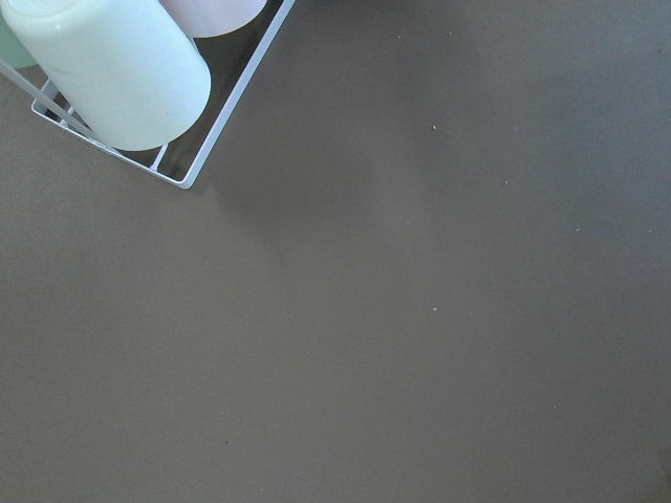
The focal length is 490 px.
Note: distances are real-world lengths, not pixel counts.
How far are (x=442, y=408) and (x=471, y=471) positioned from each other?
4.4cm

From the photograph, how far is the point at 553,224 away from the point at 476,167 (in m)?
0.068

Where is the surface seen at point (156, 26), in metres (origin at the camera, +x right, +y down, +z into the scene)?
(-0.083, -0.105, 0.225)

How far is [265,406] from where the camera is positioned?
33.2 cm

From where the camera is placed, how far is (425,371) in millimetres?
333

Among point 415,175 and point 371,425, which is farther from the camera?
point 415,175

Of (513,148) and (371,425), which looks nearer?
(371,425)

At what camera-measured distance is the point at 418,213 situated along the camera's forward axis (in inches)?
13.79

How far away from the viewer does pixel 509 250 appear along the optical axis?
344mm

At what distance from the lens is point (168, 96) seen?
247 millimetres

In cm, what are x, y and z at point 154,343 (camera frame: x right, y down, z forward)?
(-12.6, 6.2, 34.0)

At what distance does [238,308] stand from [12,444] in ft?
0.587

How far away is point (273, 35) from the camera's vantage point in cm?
37.2

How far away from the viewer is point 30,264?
351 mm

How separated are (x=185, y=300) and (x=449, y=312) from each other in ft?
0.608

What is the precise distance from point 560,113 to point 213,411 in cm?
32.7

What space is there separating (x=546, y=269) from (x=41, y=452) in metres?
0.370

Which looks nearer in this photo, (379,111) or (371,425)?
(371,425)

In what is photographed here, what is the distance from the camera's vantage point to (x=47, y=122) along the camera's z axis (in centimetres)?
36.8

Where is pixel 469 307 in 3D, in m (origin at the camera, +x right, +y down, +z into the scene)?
(0.092, 0.037, 0.339)

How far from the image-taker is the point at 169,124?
0.844 feet
